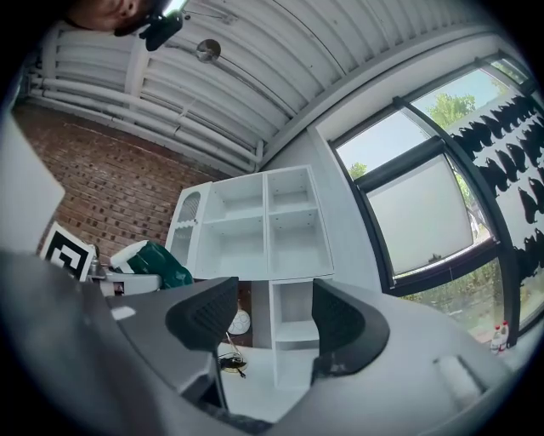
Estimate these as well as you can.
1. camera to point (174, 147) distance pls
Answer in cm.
116.3 cm
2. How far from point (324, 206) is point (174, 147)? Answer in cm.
168.2 cm
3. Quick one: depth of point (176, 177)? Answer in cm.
113.6 cm
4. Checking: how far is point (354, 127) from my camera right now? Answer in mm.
1114 mm
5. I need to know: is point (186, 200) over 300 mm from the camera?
yes
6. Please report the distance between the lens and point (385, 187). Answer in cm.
85.8 cm
